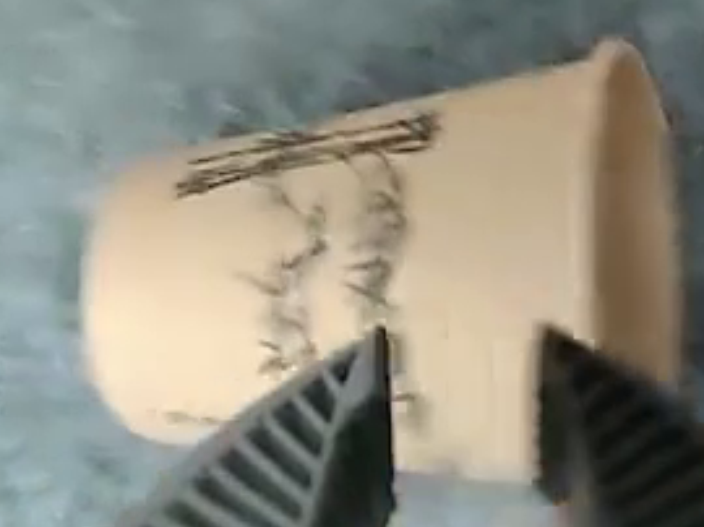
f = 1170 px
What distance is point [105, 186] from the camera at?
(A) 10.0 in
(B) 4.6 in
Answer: (A) 10.0 in
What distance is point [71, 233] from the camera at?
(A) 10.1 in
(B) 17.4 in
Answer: (A) 10.1 in
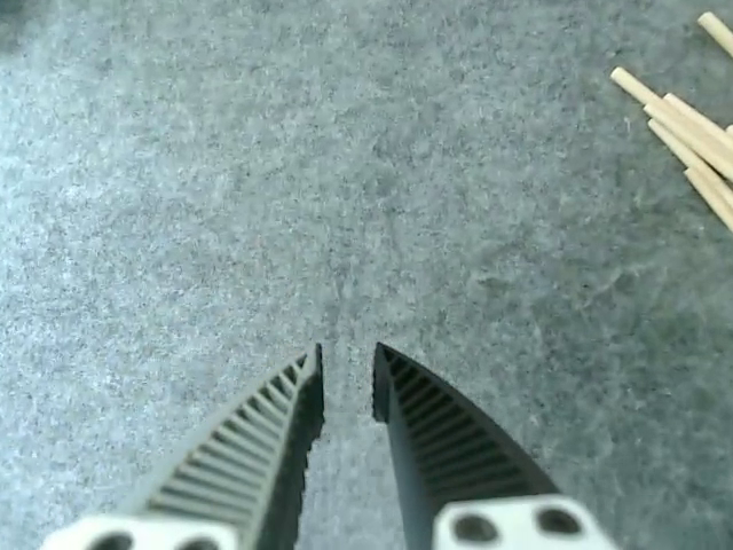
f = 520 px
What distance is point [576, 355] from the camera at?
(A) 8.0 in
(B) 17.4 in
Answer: (A) 8.0 in
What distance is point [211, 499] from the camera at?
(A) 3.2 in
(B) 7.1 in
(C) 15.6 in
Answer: (A) 3.2 in
